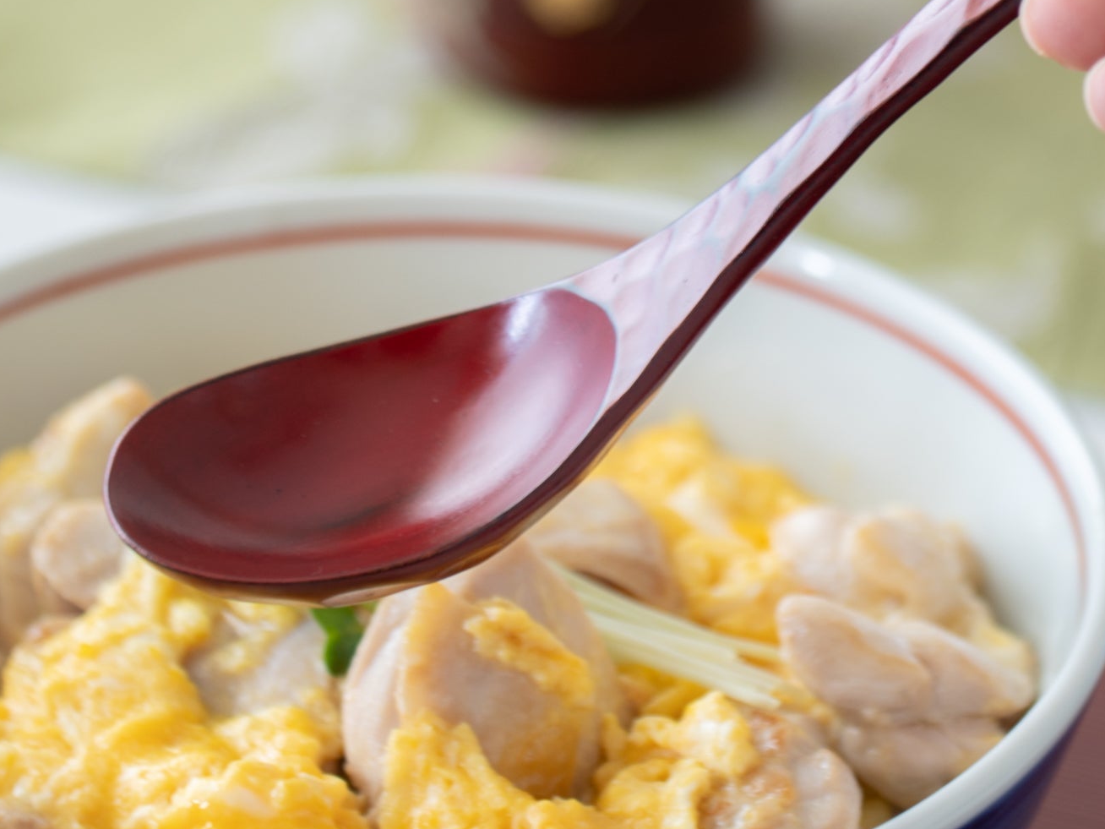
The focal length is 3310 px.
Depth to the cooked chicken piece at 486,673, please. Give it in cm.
36 centimeters.
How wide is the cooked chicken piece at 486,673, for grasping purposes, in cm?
3 centimeters.
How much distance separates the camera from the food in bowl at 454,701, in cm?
35 centimeters.
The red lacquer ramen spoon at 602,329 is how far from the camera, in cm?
37 centimeters.
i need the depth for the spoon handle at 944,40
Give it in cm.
35 centimeters.
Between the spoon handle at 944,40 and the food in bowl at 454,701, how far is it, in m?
0.09 meters.
